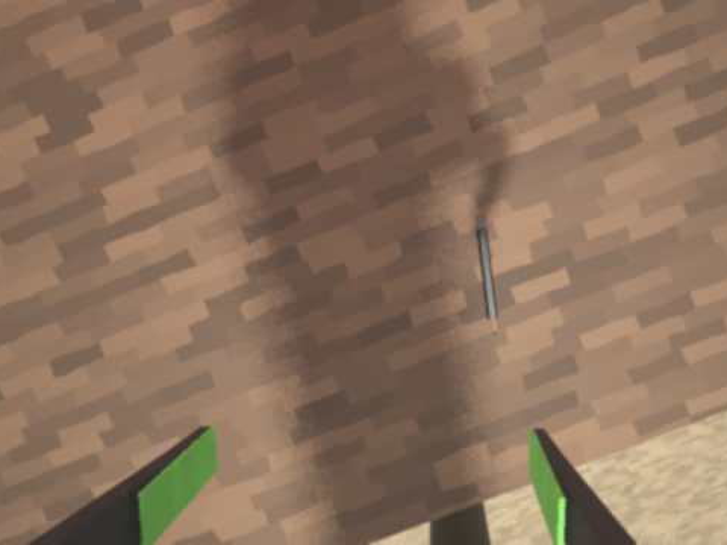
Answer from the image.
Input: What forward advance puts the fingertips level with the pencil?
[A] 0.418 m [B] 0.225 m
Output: B
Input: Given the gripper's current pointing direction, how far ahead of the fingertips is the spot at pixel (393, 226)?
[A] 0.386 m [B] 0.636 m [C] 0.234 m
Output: C
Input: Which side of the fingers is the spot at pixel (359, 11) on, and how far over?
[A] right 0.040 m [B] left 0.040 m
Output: B
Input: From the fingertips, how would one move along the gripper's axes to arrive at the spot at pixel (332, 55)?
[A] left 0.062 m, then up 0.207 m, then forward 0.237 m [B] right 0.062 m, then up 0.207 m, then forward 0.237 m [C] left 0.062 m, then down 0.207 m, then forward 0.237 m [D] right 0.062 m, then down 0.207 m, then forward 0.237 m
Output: A
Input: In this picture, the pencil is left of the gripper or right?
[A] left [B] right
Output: B
